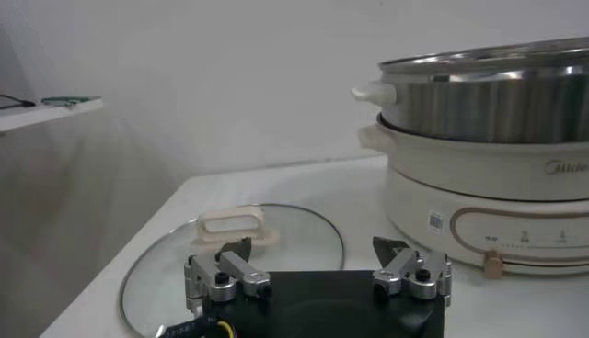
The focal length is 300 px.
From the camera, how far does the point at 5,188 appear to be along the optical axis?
771 millimetres

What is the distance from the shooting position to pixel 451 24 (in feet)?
1.99

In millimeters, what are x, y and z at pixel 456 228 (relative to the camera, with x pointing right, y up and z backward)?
(171, -60, -322)

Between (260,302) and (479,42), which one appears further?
(479,42)

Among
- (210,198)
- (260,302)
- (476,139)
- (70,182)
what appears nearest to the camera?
(260,302)

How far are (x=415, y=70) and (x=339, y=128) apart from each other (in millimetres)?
386

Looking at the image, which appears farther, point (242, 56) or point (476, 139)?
point (242, 56)

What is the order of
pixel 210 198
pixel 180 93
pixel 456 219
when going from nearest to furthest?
pixel 456 219 < pixel 210 198 < pixel 180 93

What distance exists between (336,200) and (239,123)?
1.014 feet

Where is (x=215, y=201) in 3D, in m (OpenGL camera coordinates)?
(-0.158, -0.057, -0.584)

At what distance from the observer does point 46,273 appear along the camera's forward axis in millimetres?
862

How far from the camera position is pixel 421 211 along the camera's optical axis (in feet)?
1.16

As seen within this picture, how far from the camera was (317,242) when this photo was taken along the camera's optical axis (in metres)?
0.41

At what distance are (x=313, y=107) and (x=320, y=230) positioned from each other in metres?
0.33

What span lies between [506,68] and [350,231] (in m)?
0.27

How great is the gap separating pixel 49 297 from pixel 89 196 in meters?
0.39

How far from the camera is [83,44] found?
0.65 m

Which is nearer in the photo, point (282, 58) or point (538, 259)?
point (538, 259)

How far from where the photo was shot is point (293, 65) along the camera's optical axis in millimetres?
651

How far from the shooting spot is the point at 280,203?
543mm

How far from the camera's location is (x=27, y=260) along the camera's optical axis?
0.85 m

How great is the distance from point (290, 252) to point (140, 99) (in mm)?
530

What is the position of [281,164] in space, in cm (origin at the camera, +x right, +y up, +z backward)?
(-3.9, 1.7, -72.9)
